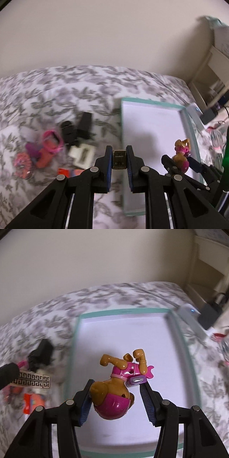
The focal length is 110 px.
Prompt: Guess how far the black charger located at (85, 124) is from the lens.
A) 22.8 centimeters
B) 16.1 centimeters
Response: A) 22.8 centimeters

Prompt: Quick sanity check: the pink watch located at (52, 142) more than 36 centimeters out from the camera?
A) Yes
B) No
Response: B) No

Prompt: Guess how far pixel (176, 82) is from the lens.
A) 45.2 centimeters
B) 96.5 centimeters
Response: A) 45.2 centimeters

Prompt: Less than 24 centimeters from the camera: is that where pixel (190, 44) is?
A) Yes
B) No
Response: B) No

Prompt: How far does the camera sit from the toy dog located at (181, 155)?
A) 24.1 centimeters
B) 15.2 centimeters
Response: B) 15.2 centimeters

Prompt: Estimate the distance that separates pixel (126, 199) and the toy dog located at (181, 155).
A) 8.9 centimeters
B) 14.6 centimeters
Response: B) 14.6 centimeters

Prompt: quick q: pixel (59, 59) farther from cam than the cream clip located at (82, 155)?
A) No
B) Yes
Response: B) Yes

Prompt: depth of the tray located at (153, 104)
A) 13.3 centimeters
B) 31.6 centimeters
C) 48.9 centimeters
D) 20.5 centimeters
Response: B) 31.6 centimeters

